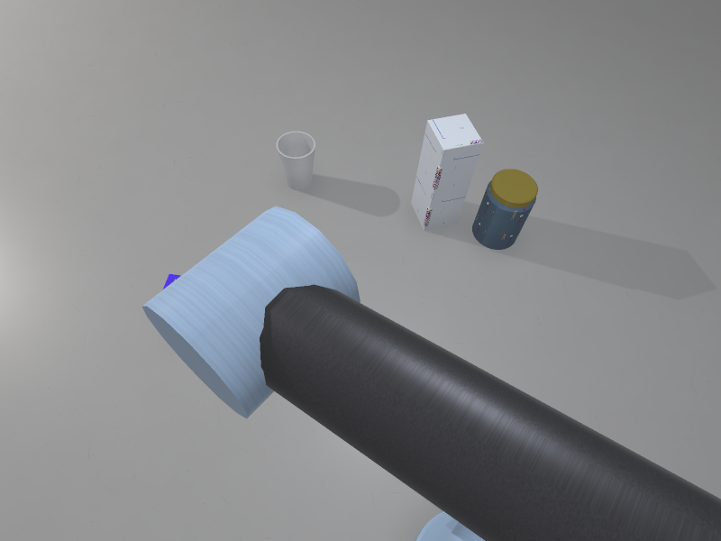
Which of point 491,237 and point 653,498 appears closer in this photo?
point 653,498

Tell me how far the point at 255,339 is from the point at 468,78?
1014 millimetres

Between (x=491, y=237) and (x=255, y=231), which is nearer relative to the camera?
(x=255, y=231)

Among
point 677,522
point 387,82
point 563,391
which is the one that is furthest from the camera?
point 387,82

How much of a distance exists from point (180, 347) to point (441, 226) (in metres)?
0.640

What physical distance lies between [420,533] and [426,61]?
0.992 metres

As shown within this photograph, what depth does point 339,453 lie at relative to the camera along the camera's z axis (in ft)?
2.236

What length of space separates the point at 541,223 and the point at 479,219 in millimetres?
145

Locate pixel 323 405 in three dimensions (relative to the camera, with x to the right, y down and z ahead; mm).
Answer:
(-22, 79, 291)

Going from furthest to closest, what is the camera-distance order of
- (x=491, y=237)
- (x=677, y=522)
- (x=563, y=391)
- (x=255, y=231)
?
(x=491, y=237) → (x=563, y=391) → (x=255, y=231) → (x=677, y=522)

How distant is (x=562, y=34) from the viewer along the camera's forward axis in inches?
49.65

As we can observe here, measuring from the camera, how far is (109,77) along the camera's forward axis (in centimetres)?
108.9

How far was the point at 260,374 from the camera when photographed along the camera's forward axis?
1.033 feet

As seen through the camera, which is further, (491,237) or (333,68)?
(333,68)

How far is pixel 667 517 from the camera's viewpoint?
21.8 cm

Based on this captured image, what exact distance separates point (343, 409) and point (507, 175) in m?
0.623

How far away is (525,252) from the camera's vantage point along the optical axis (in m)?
0.883

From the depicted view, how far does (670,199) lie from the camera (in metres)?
0.968

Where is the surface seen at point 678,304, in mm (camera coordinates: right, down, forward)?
(533, 57, 838)

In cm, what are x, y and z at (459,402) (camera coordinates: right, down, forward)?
(5.2, 6.9, 26.2)

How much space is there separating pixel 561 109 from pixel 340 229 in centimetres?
59.3

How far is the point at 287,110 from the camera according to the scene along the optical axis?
3.470ft

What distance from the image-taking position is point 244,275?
1.050ft
